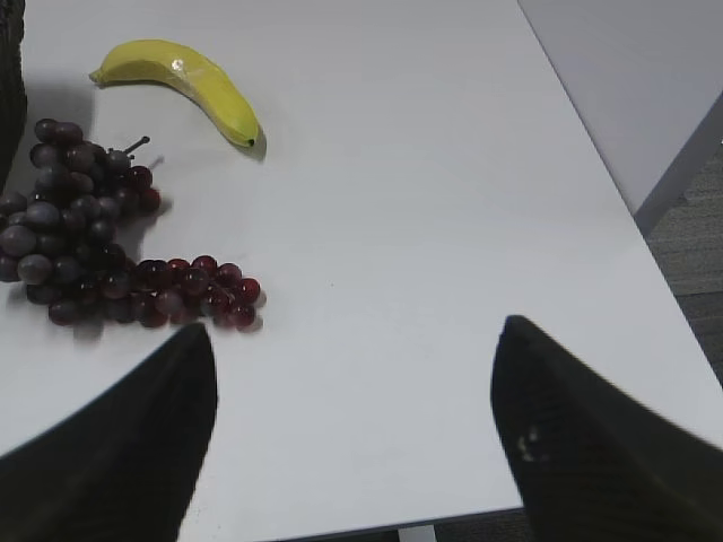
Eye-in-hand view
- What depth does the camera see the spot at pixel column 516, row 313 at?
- 37.6 cm
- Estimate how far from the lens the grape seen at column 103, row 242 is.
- 35.9 cm
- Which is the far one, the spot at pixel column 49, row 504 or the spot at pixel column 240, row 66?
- the spot at pixel column 240, row 66
